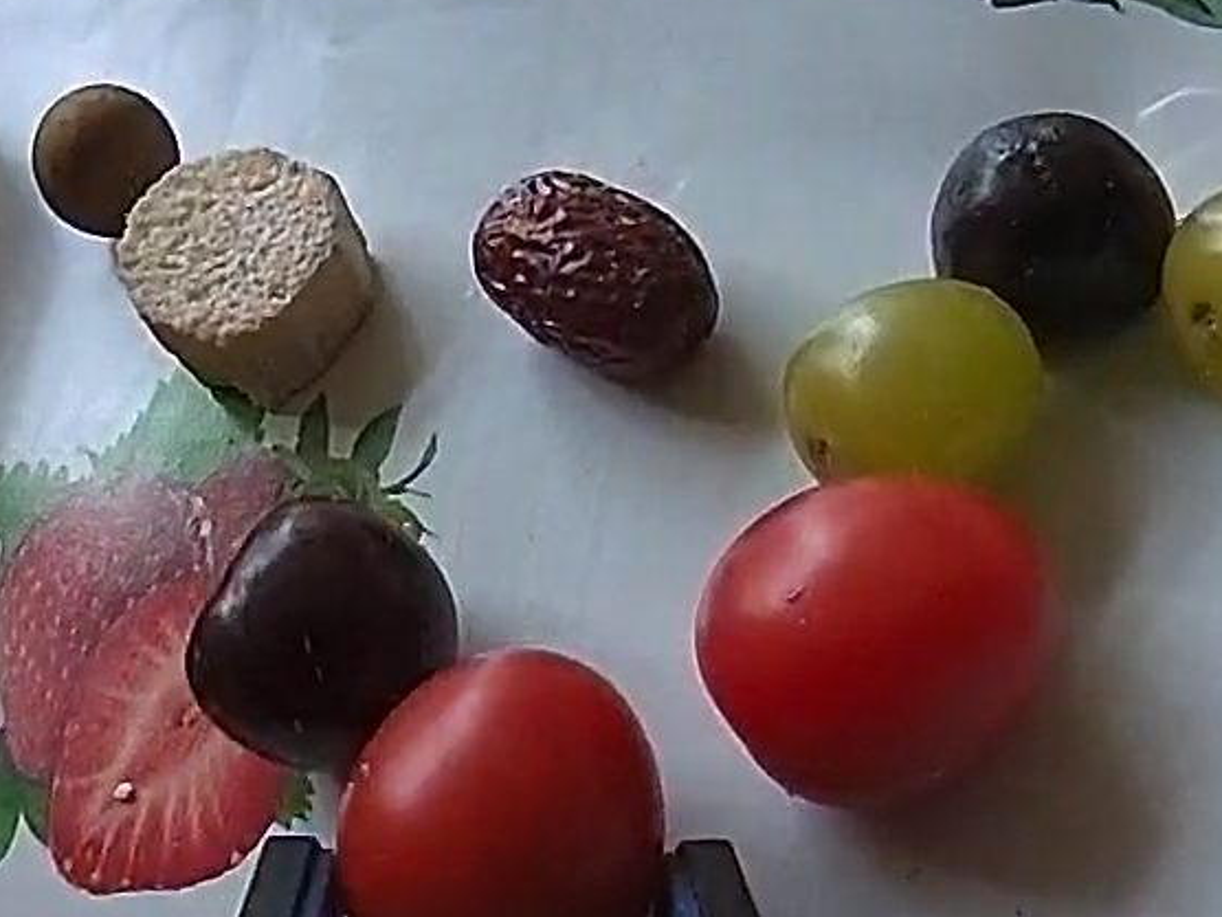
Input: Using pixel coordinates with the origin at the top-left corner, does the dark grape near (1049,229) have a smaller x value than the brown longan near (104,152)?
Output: no
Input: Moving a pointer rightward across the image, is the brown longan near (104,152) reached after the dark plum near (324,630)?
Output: no
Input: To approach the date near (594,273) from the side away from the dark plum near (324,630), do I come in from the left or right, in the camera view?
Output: right
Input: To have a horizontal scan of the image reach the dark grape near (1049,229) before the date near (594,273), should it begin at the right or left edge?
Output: right
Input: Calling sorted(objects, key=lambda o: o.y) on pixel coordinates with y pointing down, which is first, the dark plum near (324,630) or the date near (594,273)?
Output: the date
